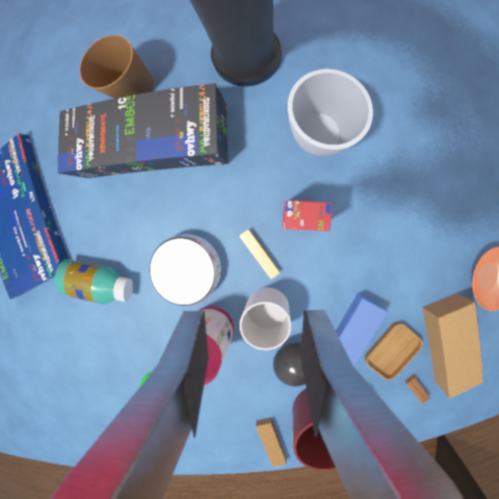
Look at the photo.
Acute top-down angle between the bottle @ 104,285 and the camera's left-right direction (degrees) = 7
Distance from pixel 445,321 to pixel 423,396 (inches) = 5
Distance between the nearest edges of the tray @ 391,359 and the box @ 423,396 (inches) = 1
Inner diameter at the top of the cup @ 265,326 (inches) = 2
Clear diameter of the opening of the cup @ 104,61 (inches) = 3
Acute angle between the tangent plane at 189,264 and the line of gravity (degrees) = 90
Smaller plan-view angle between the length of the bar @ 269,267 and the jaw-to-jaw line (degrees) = 54
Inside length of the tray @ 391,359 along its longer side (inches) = 3
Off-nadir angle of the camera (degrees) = 8
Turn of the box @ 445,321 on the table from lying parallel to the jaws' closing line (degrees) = 72
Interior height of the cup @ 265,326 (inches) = 3
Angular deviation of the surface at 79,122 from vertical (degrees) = 90
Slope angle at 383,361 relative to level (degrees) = 0
